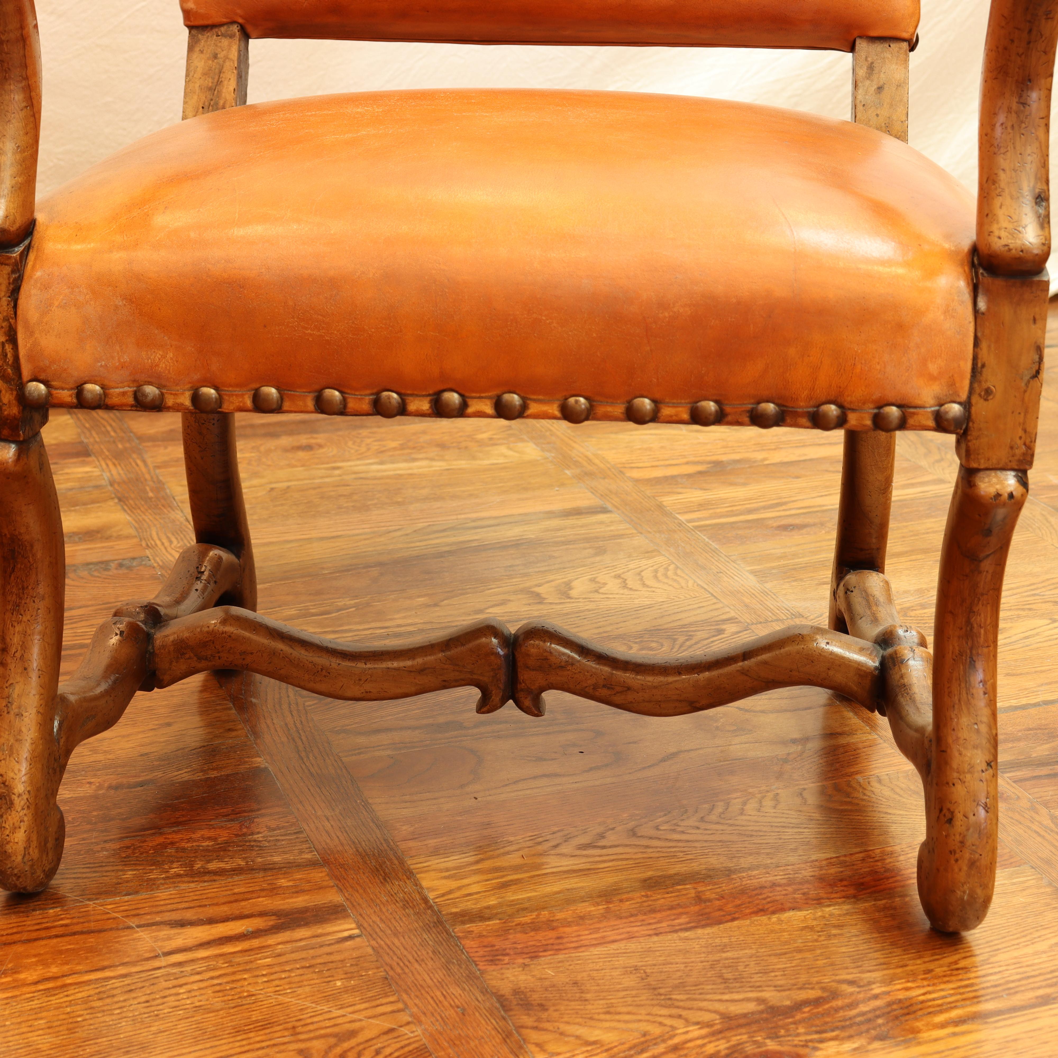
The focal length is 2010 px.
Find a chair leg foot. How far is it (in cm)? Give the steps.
Pixel: (966, 701)
Endpoints: (950, 932), (982, 472)
Size in the image = sqrt((982 - 950)**2 + (932 - 472)**2) = 461 px
Real size ~ 30.4 cm
Depth = focal length * real size / size in the image = 2010 * 30.4 / 461 = 132.5 cm
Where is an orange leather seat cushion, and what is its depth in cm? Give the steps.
Pixel: (507, 254)
Endpoints: (33, 254), (966, 254)
Size in the image = 966 - 33 = 933 px
Real size ~ 56.3 cm
Depth = focal length * real size / size in the image = 2010 * 56.3 / 933 = 121.3 cm
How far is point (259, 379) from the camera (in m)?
1.223
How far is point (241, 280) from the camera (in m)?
1.208
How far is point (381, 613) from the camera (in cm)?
181.2
